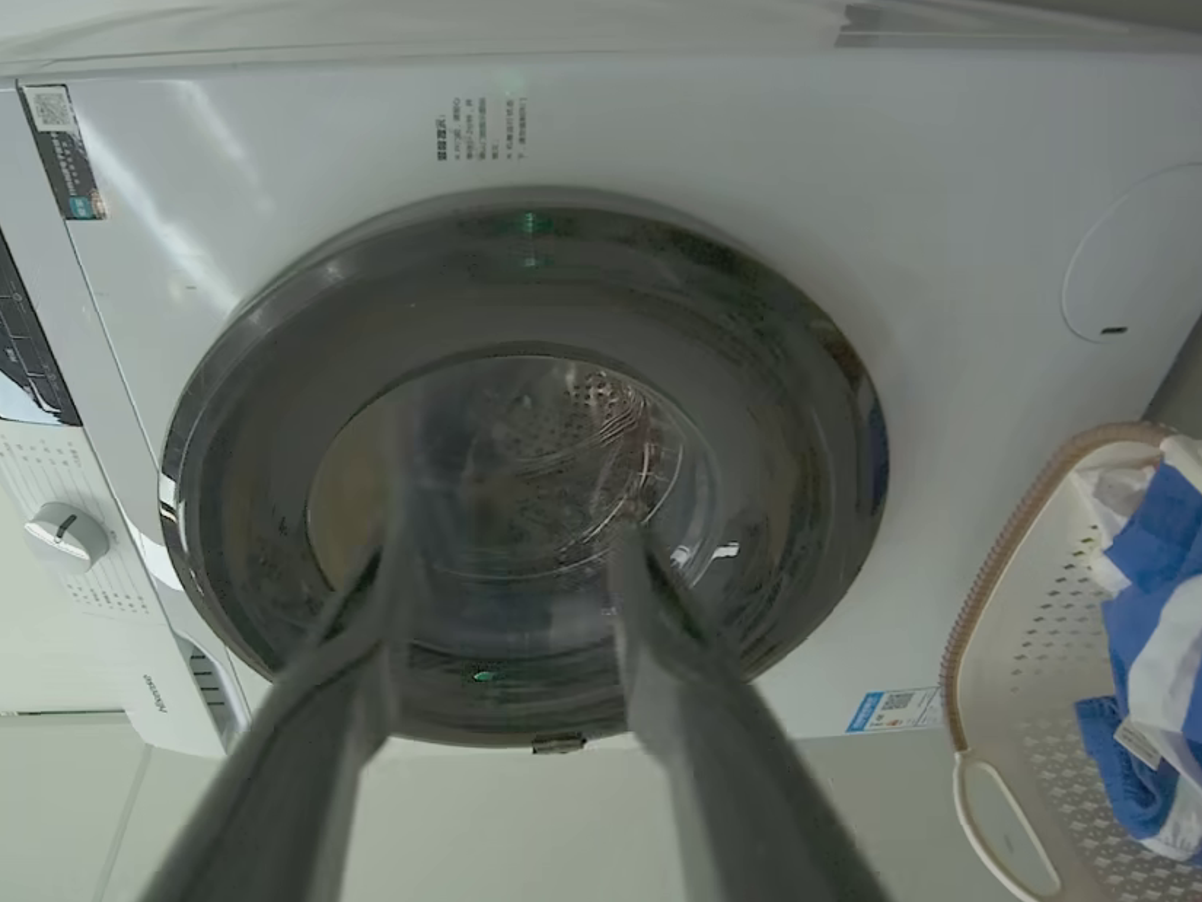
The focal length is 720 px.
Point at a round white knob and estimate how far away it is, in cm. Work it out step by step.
Pixel: (63, 529)
Opposite edges: (39, 511), (92, 563)
Size in pixels = √((92 − 39)² + (563 − 511)²) = 74 px
True size ≈ 5.2 cm
Distance from the camera = focal length × true size ÷ size in pixels = 720 × 5.2 ÷ 74 = 50.6 cm
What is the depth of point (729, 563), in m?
0.54
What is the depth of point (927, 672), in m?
0.67
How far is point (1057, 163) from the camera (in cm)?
38.8
